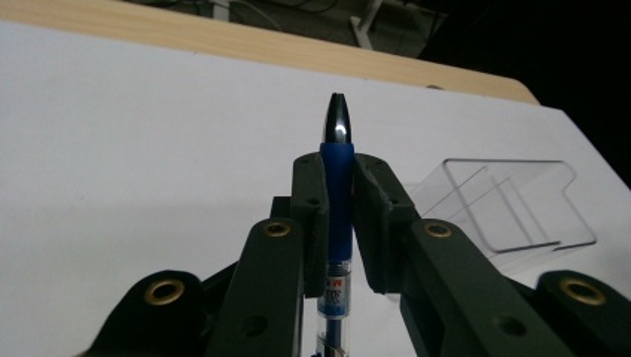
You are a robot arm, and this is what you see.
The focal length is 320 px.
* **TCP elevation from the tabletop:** 139 millimetres
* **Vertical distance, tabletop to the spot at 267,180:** 0 millimetres
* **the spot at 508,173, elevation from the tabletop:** 91 millimetres
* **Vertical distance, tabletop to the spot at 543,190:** 82 millimetres
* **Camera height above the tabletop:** 222 millimetres
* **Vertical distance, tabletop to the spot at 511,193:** 71 millimetres
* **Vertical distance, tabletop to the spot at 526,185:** 79 millimetres
